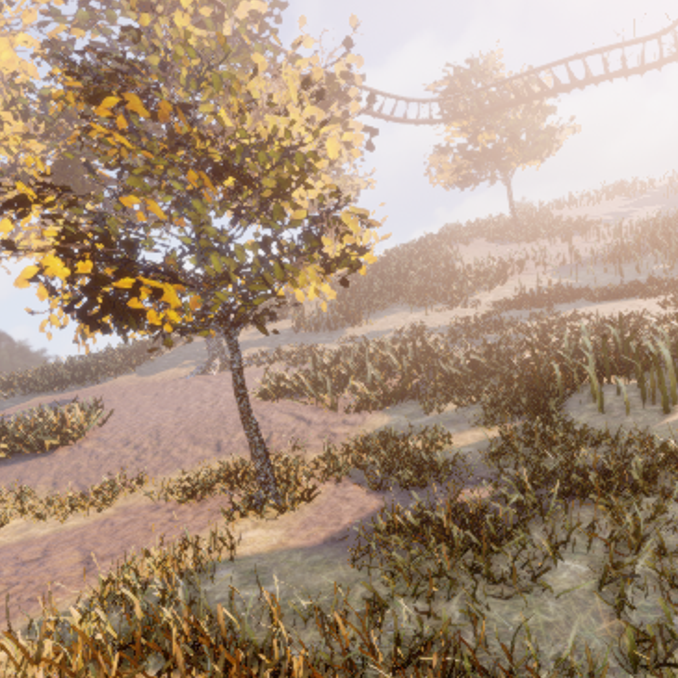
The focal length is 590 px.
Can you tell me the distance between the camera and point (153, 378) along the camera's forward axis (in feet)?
89.8

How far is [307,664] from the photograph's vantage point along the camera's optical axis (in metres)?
3.64

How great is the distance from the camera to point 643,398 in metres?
9.55

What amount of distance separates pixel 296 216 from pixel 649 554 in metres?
5.40

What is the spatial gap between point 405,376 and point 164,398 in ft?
34.7

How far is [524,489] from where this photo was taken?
6794 mm

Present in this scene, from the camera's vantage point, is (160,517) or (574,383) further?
(574,383)

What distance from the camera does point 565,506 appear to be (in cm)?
585

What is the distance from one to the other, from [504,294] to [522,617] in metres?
25.6

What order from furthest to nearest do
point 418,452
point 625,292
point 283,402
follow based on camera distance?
point 625,292, point 283,402, point 418,452

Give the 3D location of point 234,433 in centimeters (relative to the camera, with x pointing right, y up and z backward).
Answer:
(-251, -230, -1401)

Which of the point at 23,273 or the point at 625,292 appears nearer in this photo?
the point at 23,273

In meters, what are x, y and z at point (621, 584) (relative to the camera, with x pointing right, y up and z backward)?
(2.13, -1.87, -4.48)

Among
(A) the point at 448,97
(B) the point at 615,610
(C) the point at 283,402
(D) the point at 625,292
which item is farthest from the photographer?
(A) the point at 448,97

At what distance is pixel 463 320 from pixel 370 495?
16725 mm

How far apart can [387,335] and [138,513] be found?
54.6 ft

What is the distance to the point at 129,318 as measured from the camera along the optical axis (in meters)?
7.71

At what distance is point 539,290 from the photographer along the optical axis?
25538 mm

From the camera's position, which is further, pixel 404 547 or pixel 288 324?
pixel 288 324

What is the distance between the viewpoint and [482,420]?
36.0 feet

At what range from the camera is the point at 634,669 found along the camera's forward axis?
3854 mm

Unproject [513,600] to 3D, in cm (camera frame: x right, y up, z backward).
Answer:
(139, -210, -468)

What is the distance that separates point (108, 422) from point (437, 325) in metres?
13.6
